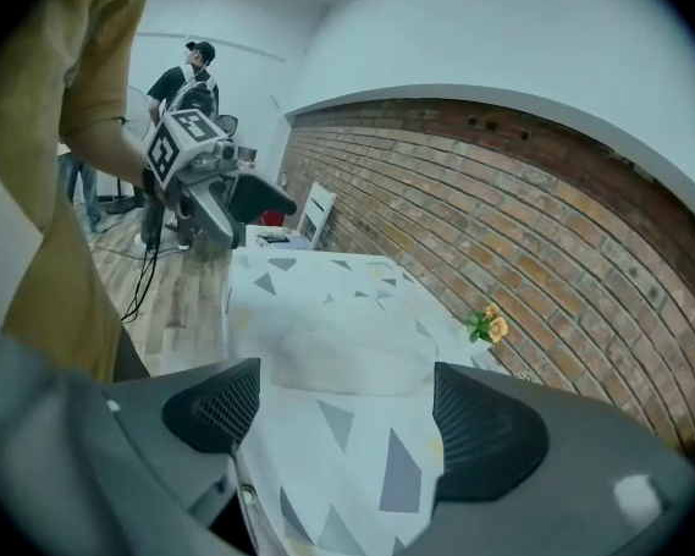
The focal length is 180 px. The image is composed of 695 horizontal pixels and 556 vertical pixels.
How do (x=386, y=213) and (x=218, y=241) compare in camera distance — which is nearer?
(x=218, y=241)

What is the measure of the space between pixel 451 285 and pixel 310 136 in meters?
1.75

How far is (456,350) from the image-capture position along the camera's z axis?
0.43 m

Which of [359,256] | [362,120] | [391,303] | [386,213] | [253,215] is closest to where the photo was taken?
[253,215]

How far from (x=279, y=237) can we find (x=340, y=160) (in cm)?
65.2

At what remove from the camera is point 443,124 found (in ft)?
1.73

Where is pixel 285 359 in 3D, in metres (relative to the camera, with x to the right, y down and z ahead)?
(-0.094, 0.124, 0.258)

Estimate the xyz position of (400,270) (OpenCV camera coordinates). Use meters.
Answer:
(0.208, -0.029, 0.710)

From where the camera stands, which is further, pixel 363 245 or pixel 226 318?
pixel 363 245

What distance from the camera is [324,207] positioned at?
1075 mm

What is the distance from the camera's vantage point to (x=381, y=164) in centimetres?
79.8

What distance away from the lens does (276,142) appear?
190.4cm

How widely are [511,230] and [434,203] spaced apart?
11.14 inches

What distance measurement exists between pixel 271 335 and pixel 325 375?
0.11 m

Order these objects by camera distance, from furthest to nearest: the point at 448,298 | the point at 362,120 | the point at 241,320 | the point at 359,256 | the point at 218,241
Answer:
1. the point at 362,120
2. the point at 359,256
3. the point at 448,298
4. the point at 241,320
5. the point at 218,241

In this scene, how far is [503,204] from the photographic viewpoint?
0.42 m

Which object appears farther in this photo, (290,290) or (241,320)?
(290,290)

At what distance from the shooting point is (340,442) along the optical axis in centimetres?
18.7

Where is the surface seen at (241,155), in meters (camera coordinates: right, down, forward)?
(-1.134, -1.297, 1.572)

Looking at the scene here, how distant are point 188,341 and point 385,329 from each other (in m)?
1.05

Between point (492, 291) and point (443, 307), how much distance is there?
172mm

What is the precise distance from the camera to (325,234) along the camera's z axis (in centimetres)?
121.3

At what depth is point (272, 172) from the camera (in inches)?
82.61
